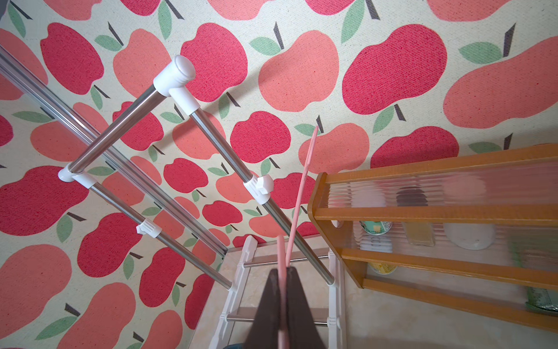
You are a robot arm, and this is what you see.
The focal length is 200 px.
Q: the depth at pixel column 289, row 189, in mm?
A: 638 millimetres from the camera.
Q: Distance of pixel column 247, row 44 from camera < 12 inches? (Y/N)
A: N
